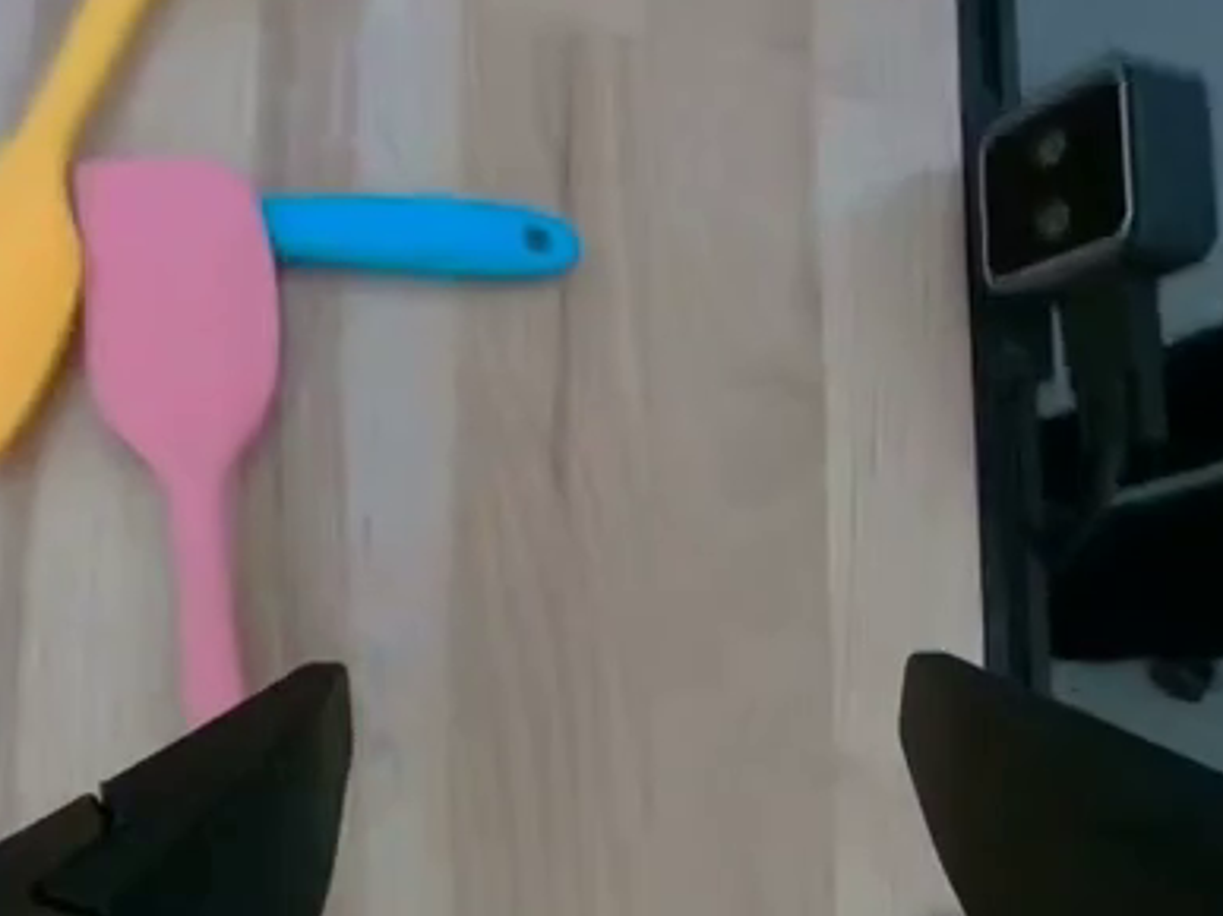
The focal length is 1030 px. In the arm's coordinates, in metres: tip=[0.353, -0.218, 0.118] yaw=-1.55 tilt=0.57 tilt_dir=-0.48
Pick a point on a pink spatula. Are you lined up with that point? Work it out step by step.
Pink spatula: at (181, 266)
Spot straight below the gripper: (415, 676)
Error right in the image: about -0.051 m
Error up in the image: about 0.082 m
Image right, in the arm's axes = (cos(yaw), sin(yaw)) = (cos(-1.55), sin(-1.55)) = (0.021, -1.000)
Image up, in the arm's axes = (-sin(yaw), cos(yaw)) = (1.000, 0.021)
Move = error right * image right + error up * image up = -0.051 * (0.021, -1.000) + 0.082 * (1.000, 0.021) = (0.081, 0.053) m
New position = tip + move = (0.353, -0.218) + (0.081, 0.053) = (0.434, -0.165) m
Distance to move = sqrt(0.081^2 + 0.053^2) = 0.097 m
Lined up (within 0.02 m)? 0.097 >= 0.02, so no
